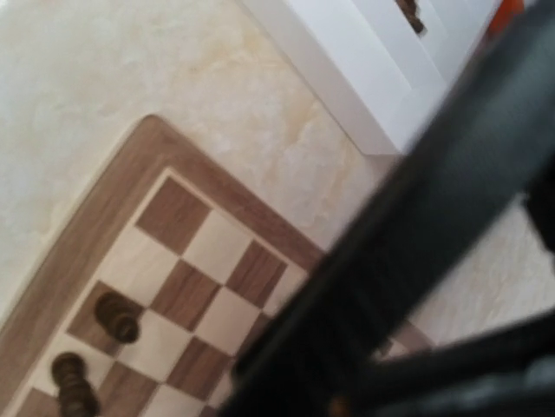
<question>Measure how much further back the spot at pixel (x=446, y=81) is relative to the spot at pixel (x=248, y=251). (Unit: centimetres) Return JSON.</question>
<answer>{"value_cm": 8.2}</answer>
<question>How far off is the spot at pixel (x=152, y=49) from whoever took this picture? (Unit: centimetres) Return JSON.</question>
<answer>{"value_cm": 23.5}</answer>
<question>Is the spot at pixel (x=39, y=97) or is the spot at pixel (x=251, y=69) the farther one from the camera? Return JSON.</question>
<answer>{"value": "spot at pixel (x=251, y=69)"}</answer>
